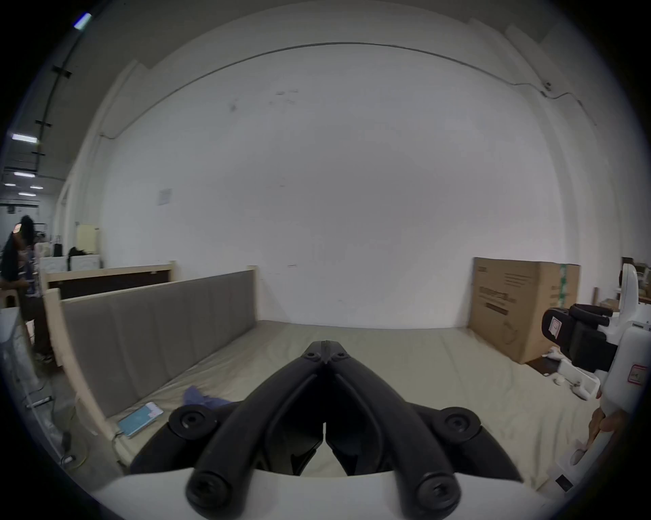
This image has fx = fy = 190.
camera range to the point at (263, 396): 57 mm
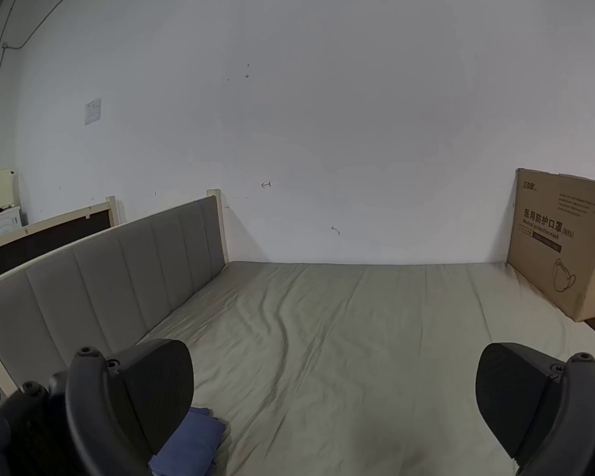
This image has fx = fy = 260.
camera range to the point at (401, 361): 579 mm
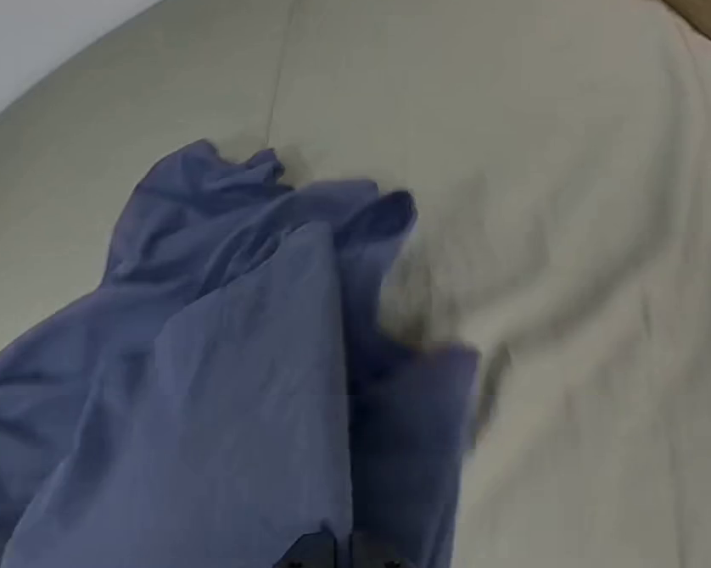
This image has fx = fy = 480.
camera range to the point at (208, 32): 508 mm
